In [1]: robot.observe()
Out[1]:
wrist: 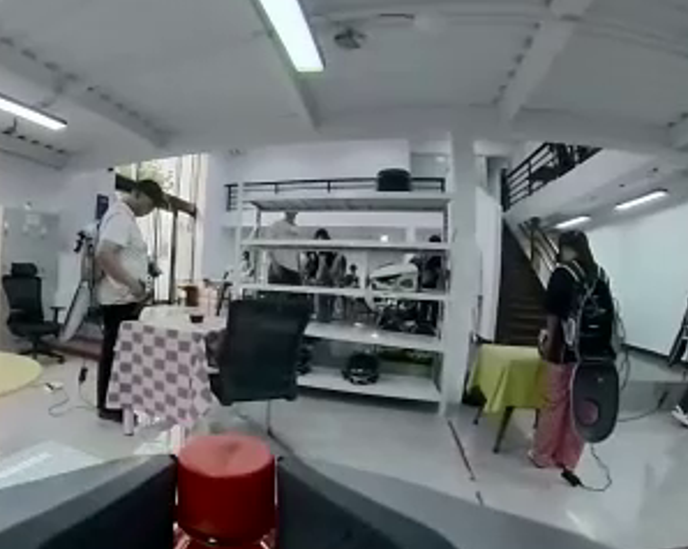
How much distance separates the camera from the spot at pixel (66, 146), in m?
I'd estimate 3.78 meters.
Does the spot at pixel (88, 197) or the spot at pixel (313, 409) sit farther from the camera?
The spot at pixel (88, 197) is further.
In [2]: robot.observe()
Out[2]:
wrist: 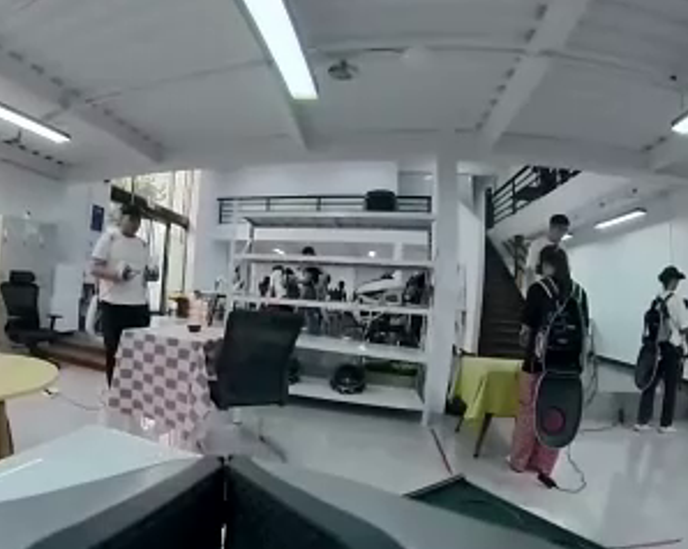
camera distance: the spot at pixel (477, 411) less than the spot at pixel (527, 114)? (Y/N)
Y
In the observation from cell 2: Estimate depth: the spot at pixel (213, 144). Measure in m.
Depth: 4.06 meters.
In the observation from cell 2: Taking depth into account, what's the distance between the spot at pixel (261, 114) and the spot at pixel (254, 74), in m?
Roughly 0.69 meters.
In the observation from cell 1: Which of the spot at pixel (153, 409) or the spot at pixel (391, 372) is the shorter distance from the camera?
the spot at pixel (153, 409)
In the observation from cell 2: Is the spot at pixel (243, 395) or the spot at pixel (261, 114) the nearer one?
I'd say the spot at pixel (243, 395).
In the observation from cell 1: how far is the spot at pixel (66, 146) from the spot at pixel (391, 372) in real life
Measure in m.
It comes to 5.25 meters.
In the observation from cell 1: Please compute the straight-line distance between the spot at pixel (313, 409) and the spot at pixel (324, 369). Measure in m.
The distance is about 0.68 meters.
